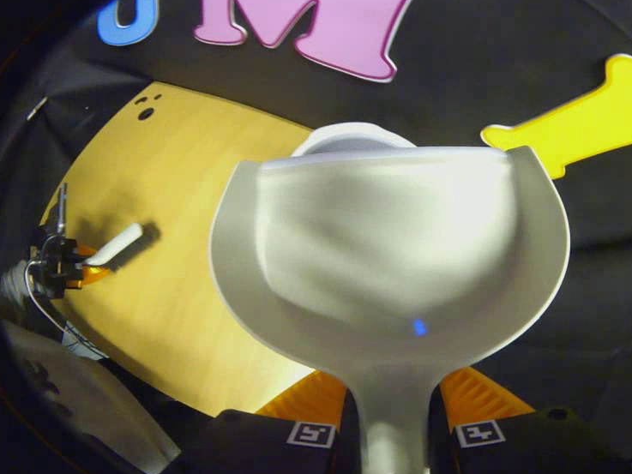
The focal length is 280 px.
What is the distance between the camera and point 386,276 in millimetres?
158

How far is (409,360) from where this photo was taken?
11.2cm

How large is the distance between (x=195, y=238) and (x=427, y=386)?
52.0cm

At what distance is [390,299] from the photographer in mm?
153

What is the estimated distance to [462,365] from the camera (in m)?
0.096

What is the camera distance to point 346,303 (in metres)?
0.159

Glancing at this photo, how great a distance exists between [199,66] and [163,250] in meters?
0.441

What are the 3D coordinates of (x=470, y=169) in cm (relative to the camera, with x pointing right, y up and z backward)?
(9.8, 5.1, -15.2)

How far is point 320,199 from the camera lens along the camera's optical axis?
0.180m

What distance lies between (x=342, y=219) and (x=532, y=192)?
4.94 inches

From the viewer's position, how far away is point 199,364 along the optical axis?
1.547 ft

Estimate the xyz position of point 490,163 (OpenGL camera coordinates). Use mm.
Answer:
(112, 57, -148)

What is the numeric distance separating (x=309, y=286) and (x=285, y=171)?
0.296 feet

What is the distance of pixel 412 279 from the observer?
0.503 ft

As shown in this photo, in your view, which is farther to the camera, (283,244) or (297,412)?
(283,244)

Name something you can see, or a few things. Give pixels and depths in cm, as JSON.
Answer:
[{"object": "dustpan", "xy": [391, 255], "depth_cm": 16.1}]

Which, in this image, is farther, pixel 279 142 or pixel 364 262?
pixel 279 142

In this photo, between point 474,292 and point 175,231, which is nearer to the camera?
point 474,292
